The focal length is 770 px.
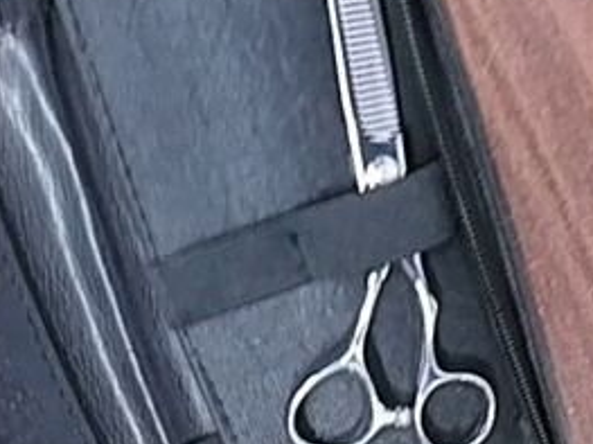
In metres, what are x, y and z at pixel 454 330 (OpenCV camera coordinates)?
(0.041, 0.028, 0.196)

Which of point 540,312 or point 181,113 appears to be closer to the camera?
point 181,113

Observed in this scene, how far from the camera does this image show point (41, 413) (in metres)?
0.182

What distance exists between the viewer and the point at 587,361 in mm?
207

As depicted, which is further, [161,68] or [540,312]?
[540,312]

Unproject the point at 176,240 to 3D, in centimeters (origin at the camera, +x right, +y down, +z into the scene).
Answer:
(-2.9, 0.5, 18.8)

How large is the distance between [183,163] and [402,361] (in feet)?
0.247

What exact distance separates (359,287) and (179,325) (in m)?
0.046

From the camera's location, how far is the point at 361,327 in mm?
190

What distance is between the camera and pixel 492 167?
0.629ft

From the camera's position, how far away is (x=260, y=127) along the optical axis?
7.28 inches

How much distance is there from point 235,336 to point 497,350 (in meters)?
0.069

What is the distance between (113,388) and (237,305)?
0.039m

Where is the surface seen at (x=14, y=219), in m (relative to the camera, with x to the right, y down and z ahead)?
(-0.069, 0.000, 0.180)

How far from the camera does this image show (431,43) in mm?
186

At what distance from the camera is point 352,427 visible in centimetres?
19.8

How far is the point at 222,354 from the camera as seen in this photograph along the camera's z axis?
193 mm

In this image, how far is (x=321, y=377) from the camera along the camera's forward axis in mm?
187

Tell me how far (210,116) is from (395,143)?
0.148 feet

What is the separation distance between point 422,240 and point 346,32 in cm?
5.3
